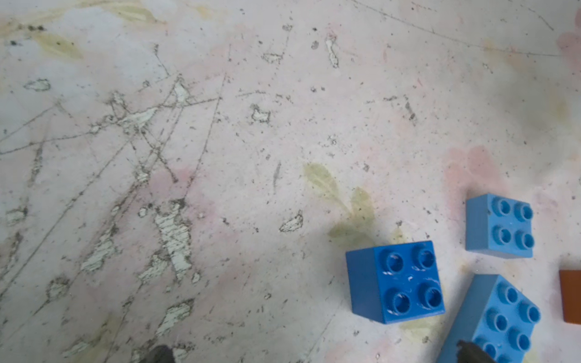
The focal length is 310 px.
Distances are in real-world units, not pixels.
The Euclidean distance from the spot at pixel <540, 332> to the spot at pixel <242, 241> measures 19.6 centimeters.
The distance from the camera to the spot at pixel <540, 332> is 18.4 centimeters.
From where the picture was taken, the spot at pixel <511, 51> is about 23.6 centimeters away.
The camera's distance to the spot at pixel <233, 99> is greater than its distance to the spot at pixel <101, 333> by 3.9 centimeters.
